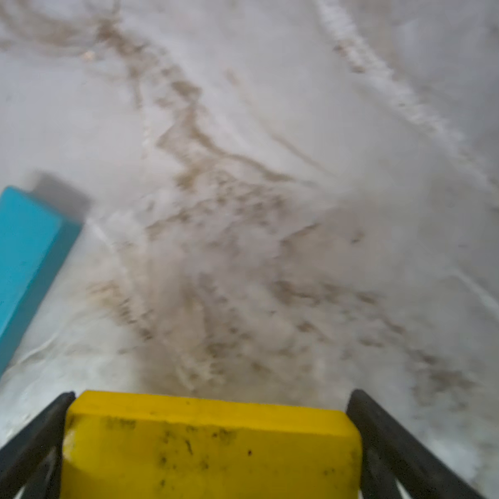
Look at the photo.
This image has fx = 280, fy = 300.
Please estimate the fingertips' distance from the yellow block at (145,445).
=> It's 2.8 centimetres.
